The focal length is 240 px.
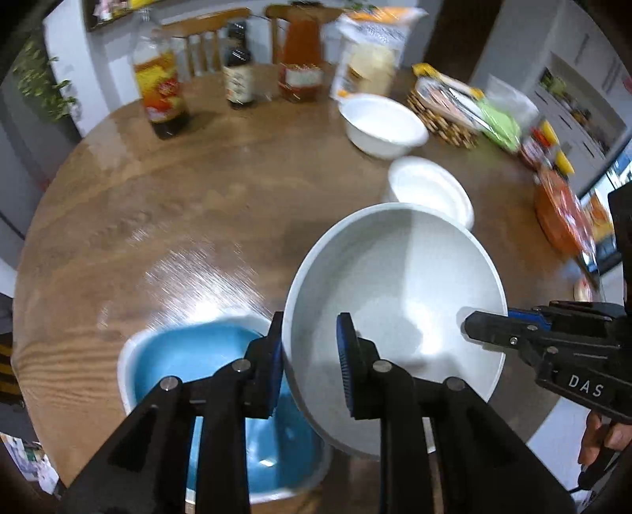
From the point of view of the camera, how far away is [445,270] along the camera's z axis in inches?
6.07

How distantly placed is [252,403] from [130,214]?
274mm

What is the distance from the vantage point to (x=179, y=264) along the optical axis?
0.665ft

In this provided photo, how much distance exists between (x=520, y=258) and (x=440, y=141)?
0.763ft

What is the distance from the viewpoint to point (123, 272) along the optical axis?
19.1 cm

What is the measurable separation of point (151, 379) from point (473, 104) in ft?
2.129

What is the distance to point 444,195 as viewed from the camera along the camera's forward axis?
0.209m

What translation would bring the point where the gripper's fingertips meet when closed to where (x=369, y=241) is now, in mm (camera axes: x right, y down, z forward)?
(33, -45, 16)

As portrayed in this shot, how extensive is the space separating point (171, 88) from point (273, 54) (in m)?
0.967

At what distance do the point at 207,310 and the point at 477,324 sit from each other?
208mm

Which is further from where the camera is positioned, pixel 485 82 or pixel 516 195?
pixel 485 82

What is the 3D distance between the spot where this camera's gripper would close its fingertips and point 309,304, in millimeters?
12

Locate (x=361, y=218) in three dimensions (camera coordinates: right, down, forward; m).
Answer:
(0.023, -0.021, 0.125)

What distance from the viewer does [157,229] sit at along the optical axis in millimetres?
216

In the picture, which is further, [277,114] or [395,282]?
[277,114]

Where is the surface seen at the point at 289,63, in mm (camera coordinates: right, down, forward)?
(-41, -292, 275)

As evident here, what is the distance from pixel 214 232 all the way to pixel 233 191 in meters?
0.054

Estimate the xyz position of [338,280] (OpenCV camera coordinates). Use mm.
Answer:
(13, 13, 146)

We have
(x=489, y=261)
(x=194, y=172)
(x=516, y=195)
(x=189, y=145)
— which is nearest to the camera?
(x=489, y=261)

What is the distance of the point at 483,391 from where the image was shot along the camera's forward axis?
0.111 m

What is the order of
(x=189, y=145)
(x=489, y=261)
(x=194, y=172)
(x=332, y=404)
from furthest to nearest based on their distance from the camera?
(x=189, y=145) → (x=194, y=172) → (x=489, y=261) → (x=332, y=404)

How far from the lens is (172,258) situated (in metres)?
0.204

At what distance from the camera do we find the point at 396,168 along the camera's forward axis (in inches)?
7.73

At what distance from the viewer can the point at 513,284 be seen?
0.231 m

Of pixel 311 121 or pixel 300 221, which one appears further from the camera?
pixel 311 121

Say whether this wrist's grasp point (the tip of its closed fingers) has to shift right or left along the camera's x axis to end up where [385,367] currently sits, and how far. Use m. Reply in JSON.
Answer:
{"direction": "right", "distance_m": 0.024}

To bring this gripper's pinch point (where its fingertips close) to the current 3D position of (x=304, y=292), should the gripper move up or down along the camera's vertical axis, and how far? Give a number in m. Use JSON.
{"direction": "up", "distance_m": 0.018}
